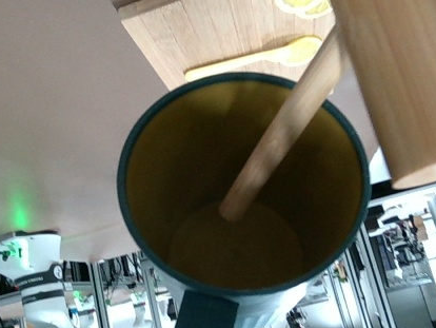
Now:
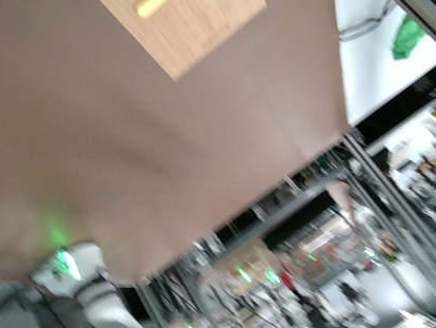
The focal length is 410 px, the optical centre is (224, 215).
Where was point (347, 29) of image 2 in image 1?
hidden
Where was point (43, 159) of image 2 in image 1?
[23, 169]
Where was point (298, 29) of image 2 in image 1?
[352, 109]
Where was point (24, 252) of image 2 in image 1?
out of view
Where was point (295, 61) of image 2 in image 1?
hidden
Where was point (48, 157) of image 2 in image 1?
[30, 168]
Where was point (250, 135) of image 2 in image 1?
hidden
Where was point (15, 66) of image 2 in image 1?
[15, 94]
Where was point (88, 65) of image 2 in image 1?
[108, 105]
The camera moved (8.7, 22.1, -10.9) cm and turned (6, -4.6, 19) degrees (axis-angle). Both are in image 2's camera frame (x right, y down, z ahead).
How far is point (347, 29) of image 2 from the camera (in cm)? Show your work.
In image 1: hidden, so can't triangulate
Depth by eye ~ 108.6 cm
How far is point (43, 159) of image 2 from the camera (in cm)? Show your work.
In image 1: (23, 169)
Lens distortion: small
With the camera's turn undone = (23, 169) rotated by (-6, 4.6, -19) degrees = (65, 272)
Shift in y = 272 - 159 = 113 px
Pixels from centre = 272 - 215 = 57 px
Depth = (focal length * move down - pixels from centre * move ahead) / shift = (410 * 22.1 - 57 * (-10.9)) / 113 = (9061 - (-621.3)) / 113 = 9682.3 / 113 = 85.7 cm
